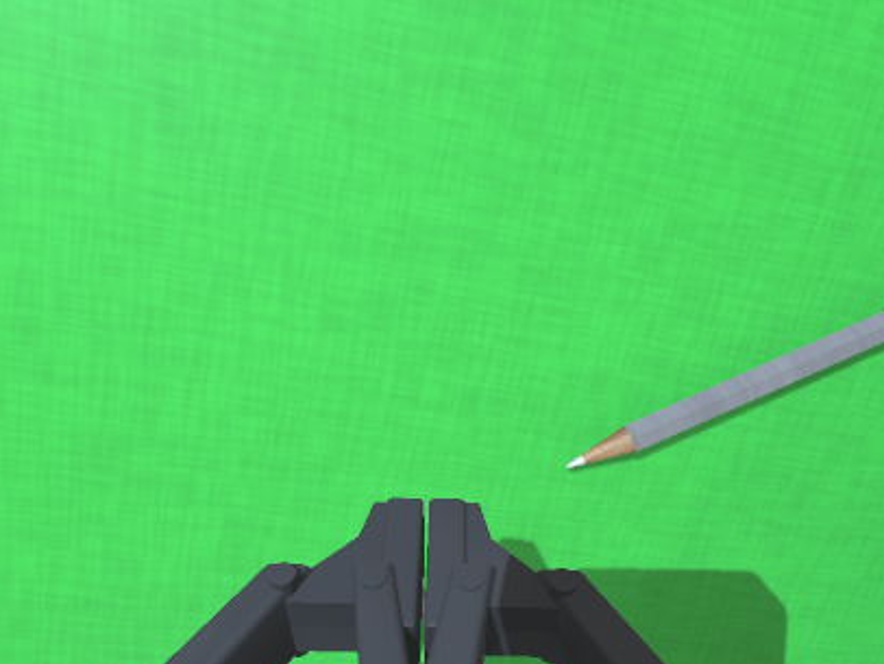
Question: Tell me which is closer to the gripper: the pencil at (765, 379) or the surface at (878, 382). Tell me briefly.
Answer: I'd say the pencil at (765, 379).

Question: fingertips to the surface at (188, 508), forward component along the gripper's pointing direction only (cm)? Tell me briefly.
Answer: About 2.6 cm, forward only.

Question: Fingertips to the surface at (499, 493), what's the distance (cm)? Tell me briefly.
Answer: About 5.3 cm straight-line.

